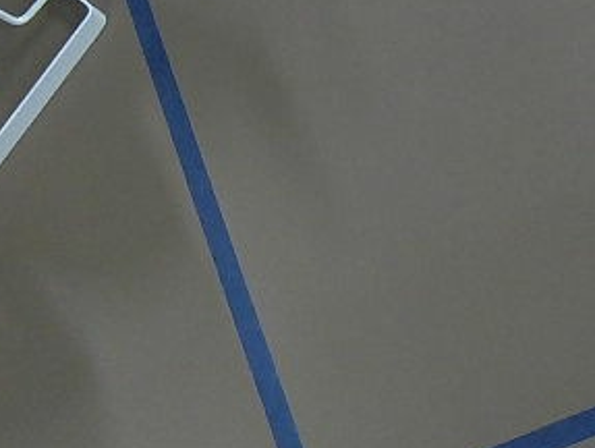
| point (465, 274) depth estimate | 0.388 m. |
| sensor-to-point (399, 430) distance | 0.387 m. |
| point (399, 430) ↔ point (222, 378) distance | 0.077 m. |
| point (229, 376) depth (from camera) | 0.410 m. |
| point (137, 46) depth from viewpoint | 0.443 m. |
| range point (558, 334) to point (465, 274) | 0.044 m. |
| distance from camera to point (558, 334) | 0.374 m. |
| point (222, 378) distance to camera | 0.411 m. |
